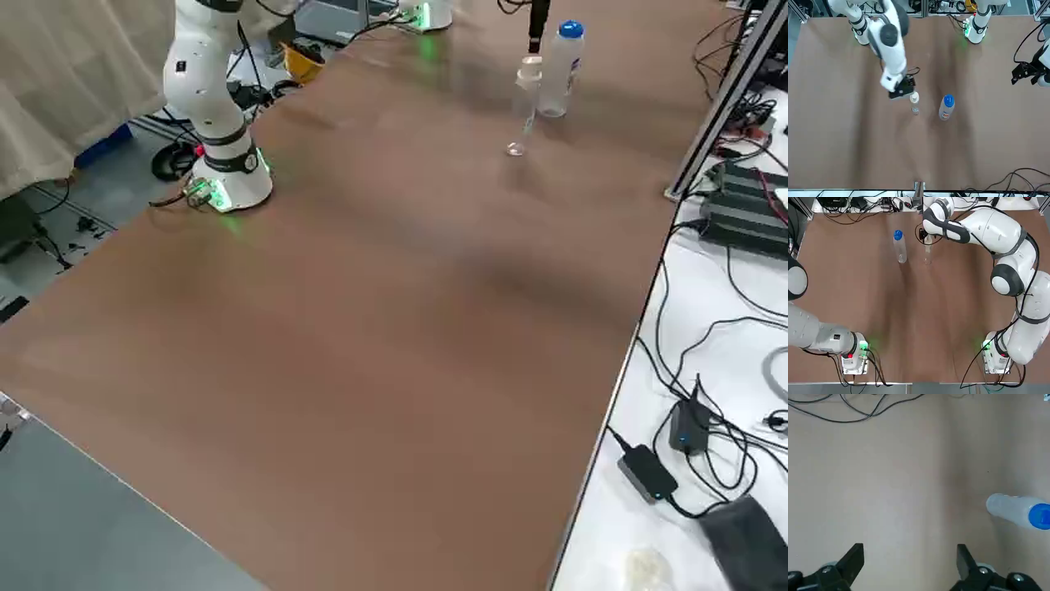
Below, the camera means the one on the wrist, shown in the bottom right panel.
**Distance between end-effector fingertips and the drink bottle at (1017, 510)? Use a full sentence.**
The distance from the fingertips to the drink bottle at (1017, 510) is 15.3 in.

